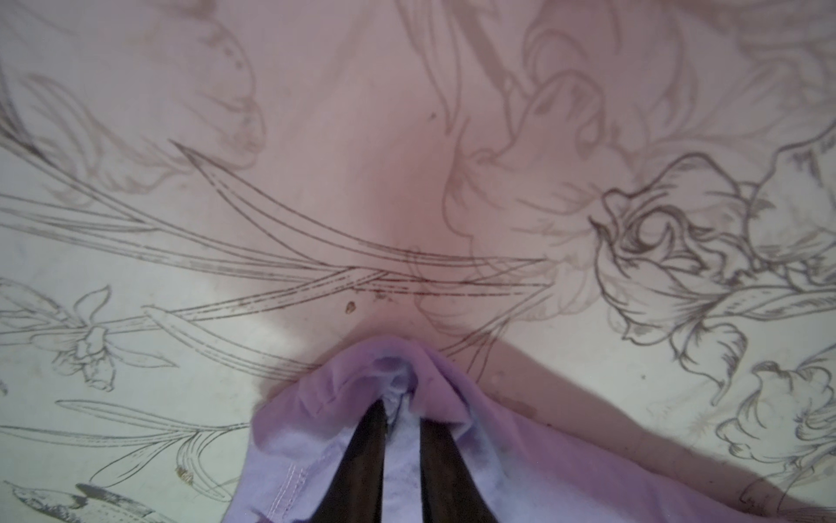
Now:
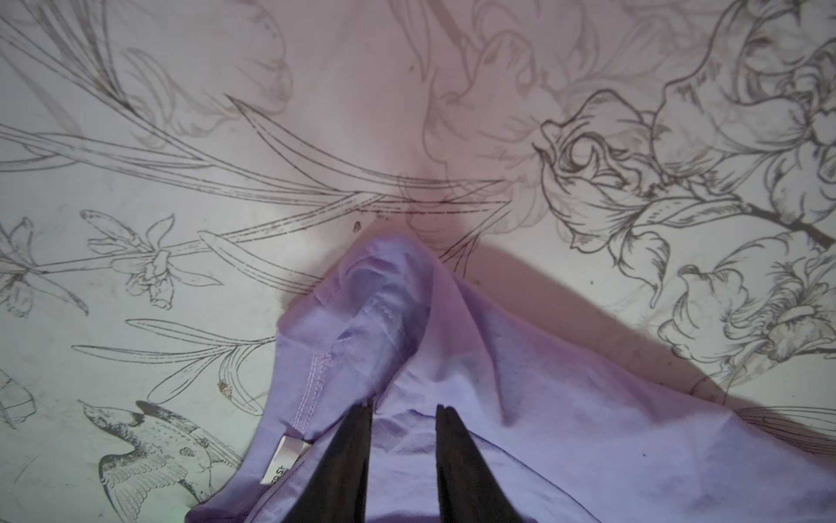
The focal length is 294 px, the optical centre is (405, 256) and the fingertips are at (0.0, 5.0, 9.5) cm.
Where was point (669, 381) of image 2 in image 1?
[718, 481]
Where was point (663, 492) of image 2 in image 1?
out of view
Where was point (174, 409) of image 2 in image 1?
[123, 493]
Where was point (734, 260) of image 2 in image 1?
[824, 358]
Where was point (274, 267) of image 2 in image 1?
[242, 350]
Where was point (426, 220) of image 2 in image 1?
[441, 303]
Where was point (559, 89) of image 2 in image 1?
[633, 150]
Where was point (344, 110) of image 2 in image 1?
[336, 167]
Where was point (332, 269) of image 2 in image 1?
[320, 361]
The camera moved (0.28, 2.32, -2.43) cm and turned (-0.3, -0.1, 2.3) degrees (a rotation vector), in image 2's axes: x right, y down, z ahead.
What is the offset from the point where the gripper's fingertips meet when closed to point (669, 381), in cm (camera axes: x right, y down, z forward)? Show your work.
In image 1: (718, 481)
Lens distortion: small
Corrected for the turn = (718, 481) rotated by (0.3, 0.1, -2.3) degrees = (727, 466)
Shift in y = 466 − 381 = 85 px
Pixels from centre = 466 − 256 = 210 px
Depth = (focal length × move down − pixels from centre × move ahead) ÷ shift = (294 × 2.32 − 210 × (-2.43)) ÷ 85 = (682.08 − (-510.3)) ÷ 85 = 1192.38 ÷ 85 = 14.0 cm
Right of the camera ≈ 12.7 cm
Down from the camera ≈ 5.6 cm
From the fingertips = (right, down, depth) − fingertips = (12.7, 5.6, 14.0) − (0.0, 5.0, 9.5) = (12.7, 0.6, 4.5) cm
Between the fingers? no
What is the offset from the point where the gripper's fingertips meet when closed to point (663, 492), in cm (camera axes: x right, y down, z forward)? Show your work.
In image 1: out of view, so can't triangulate
Estimated depth ≈ 16.9 cm
Right of the camera ≈ 14.9 cm
Down from the camera ≈ 12.7 cm
From the fingertips = (right, down, depth) − fingertips = (14.9, 12.7, 16.9) − (0.0, 5.0, 9.5) = (14.9, 7.7, 7.4) cm
Between the fingers? no
